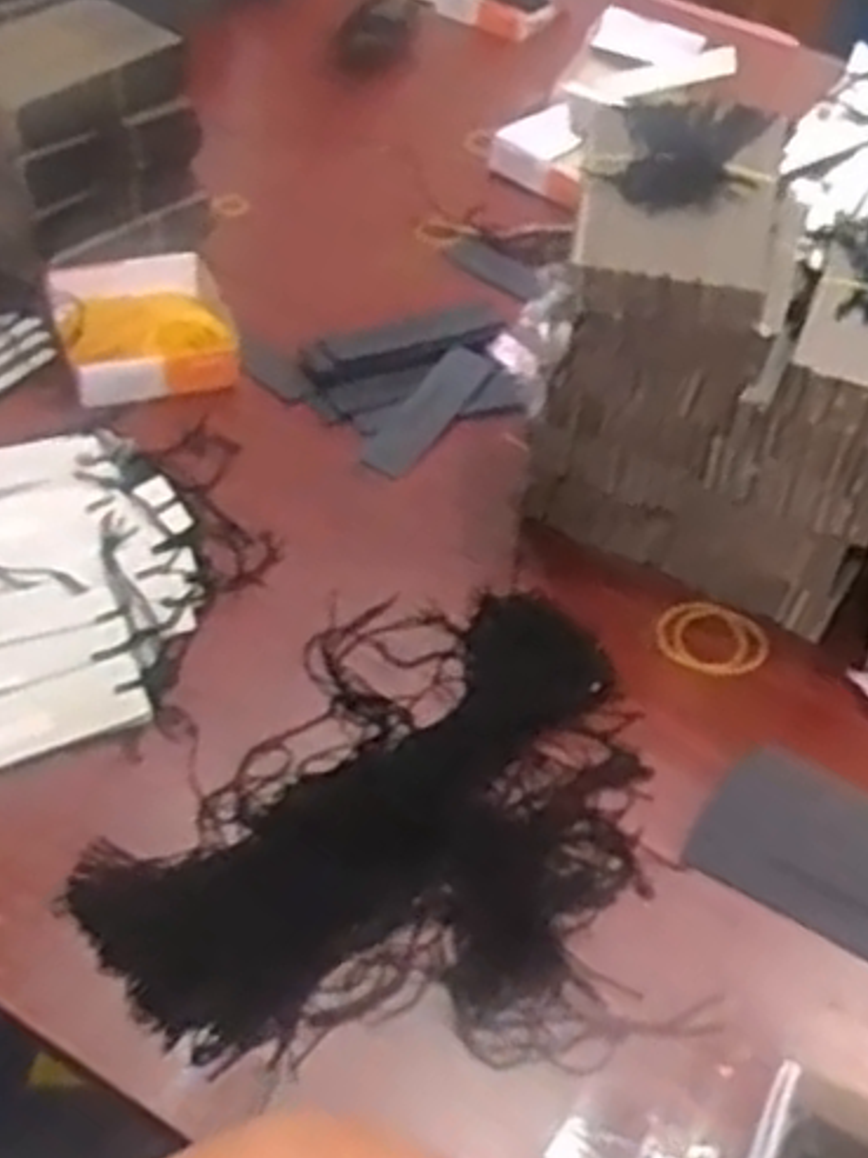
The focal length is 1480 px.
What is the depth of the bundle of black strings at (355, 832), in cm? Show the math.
Endpoints: (64, 884), (646, 884)
Physical size ≈ 26.4 cm
Size in pixels = 646 − 64 = 582 px
Depth = focal length × physical size ÷ size in pixels = 1480 × 26.4 ÷ 582 = 67.1 cm
